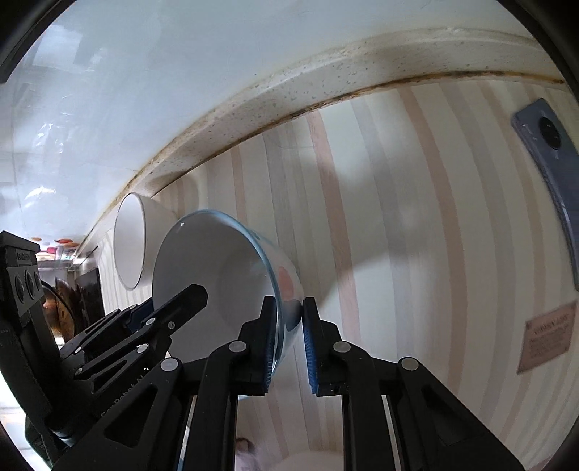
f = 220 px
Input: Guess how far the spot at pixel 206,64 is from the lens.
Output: About 114 millimetres
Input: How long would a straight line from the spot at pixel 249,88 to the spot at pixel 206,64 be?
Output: About 43 millimetres
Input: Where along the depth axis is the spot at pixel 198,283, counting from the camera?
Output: About 165 millimetres
